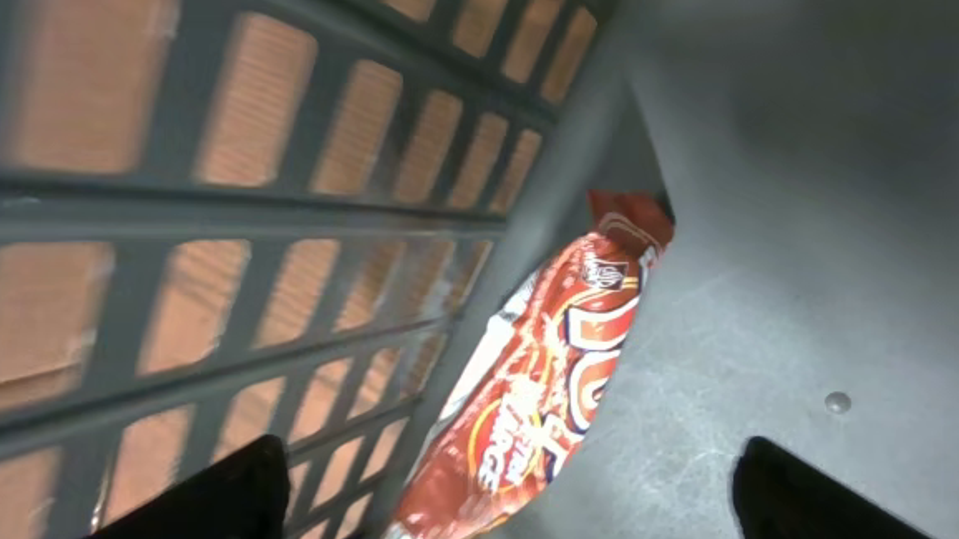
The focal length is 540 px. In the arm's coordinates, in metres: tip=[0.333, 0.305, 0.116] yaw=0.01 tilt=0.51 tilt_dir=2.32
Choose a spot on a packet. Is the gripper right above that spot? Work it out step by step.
Packet: at (523, 402)
Going straight down, the gripper lands at: (586, 374)
Offset right in the image ≈ -0.022 m
Offset up in the image ≈ -0.014 m
Image right, in the arm's axes = (cos(yaw), sin(yaw)) = (cos(0.01), sin(0.01)) = (1.000, 0.010)
Image up, in the arm's axes = (-sin(yaw), cos(yaw)) = (-0.010, 1.000)
Move = offset right × image right + offset up × image up = -0.022 × (1.000, 0.010) + (-0.014) × (-0.010, 1.000) = (-0.022, -0.014) m
Goal = tip + move = (0.333, 0.305) + (-0.022, -0.014) = (0.311, 0.291) m
Length of the move = √((-0.022)² + (-0.014)²) = 0.026 m
Lined up (within 0.02 m)? 0.026 ≥ 0.02, so no
